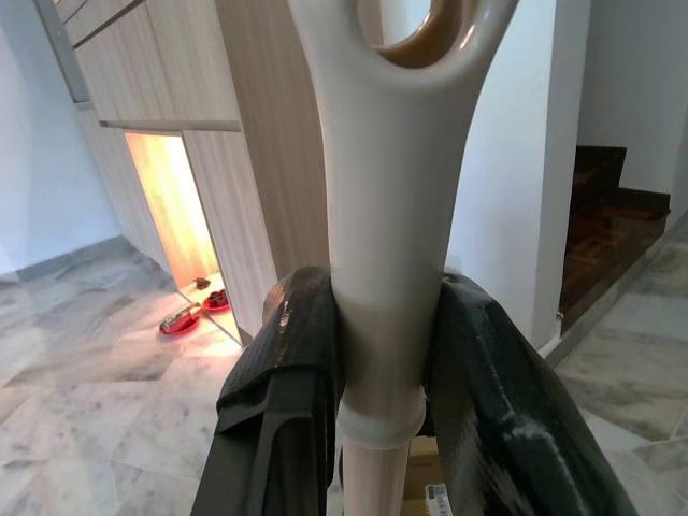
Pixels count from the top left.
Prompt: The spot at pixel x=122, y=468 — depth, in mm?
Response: Around 1098 millimeters

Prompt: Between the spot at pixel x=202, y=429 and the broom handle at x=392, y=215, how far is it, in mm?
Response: Around 1262 millimeters

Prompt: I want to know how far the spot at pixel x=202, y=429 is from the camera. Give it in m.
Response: Around 1.172 meters

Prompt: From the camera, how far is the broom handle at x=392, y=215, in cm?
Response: Around 6.8 centimeters

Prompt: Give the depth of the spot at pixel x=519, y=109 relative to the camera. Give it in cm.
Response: Around 90.8 centimeters

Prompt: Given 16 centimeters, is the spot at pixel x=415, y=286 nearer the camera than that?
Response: Yes

